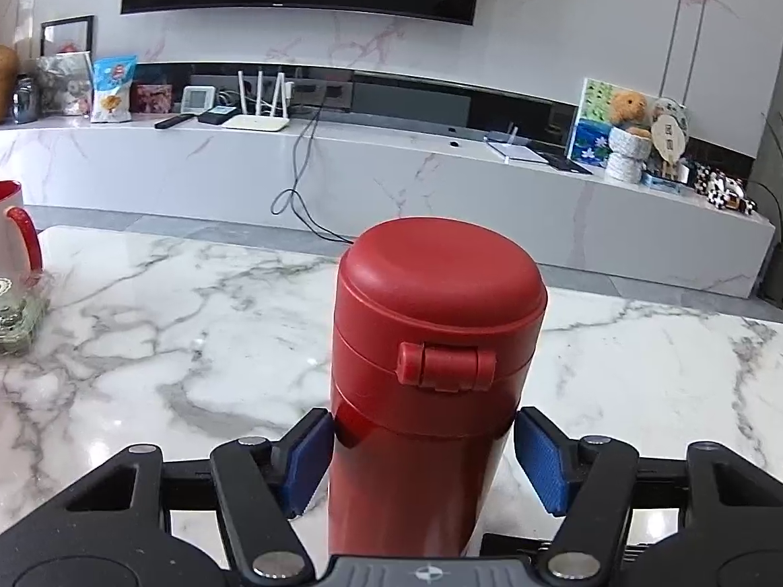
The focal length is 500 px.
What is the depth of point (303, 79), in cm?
156.8
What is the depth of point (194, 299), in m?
0.421
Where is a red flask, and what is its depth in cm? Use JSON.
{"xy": [438, 303], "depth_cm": 11.8}
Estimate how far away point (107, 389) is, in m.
0.304
